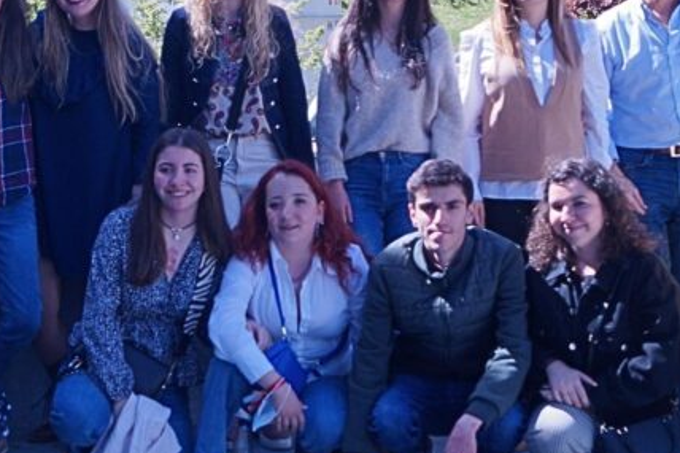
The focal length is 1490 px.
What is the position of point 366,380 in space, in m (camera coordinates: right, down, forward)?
(0.08, 0.47, 4.69)

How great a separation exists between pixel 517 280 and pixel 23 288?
1.65 meters

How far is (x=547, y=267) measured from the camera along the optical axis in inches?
187

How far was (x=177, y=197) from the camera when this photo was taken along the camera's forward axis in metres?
4.75

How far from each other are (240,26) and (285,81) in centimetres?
25

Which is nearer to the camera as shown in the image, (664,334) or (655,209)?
(664,334)

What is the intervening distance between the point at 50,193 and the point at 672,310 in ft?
6.93

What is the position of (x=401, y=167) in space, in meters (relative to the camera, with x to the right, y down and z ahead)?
(0.21, -0.20, 5.21)

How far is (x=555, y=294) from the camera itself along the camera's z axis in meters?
4.69

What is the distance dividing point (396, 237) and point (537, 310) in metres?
0.73

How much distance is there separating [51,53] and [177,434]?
137 cm

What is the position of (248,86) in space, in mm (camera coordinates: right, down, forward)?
(-314, -481, 5131)

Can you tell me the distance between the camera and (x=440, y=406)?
15.6ft

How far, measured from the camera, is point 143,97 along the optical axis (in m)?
5.18

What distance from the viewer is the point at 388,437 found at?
463cm

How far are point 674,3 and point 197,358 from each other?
6.96ft

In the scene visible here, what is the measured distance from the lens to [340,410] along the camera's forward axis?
4741 mm

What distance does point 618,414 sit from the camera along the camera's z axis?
15.1ft

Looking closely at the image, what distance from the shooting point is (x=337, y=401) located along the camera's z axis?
4.76 metres
